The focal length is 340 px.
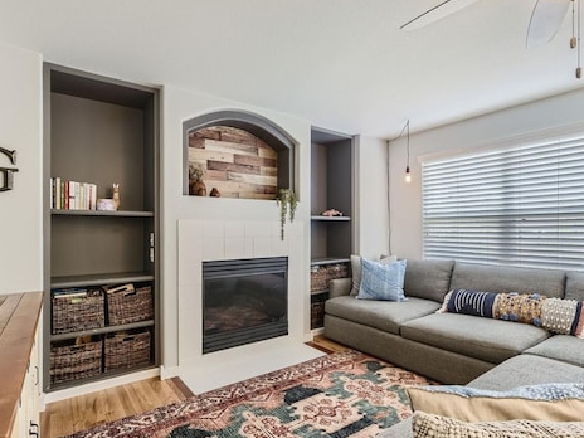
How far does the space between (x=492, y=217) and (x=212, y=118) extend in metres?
3.05

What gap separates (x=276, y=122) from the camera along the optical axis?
3667 mm

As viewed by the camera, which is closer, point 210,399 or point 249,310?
point 210,399

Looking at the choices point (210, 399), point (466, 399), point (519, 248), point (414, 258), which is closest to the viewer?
point (466, 399)

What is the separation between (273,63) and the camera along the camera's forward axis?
8.40ft

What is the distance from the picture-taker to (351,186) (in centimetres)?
438

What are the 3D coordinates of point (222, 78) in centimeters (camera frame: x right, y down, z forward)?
(-57, -114, 283)

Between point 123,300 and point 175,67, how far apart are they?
190 centimetres

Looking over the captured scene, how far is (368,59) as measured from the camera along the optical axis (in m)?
2.48

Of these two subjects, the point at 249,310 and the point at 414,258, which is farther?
the point at 414,258

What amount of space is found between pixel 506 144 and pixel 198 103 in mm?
3060

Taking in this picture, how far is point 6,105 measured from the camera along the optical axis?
2.32 meters

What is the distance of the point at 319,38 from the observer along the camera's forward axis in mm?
2210

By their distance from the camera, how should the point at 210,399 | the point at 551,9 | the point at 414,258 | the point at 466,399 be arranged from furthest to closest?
the point at 414,258, the point at 210,399, the point at 551,9, the point at 466,399

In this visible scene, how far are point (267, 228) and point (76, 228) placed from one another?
172 centimetres

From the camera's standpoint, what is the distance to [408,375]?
2.82m

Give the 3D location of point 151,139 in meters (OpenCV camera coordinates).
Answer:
(-1.24, -0.70, 3.06)

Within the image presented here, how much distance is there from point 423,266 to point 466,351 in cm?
138

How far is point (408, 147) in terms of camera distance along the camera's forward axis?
175 inches

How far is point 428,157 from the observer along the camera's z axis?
13.7 feet

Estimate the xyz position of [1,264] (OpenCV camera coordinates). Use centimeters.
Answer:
(-190, 31, 224)

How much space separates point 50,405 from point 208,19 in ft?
9.31

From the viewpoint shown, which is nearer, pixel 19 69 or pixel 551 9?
pixel 551 9
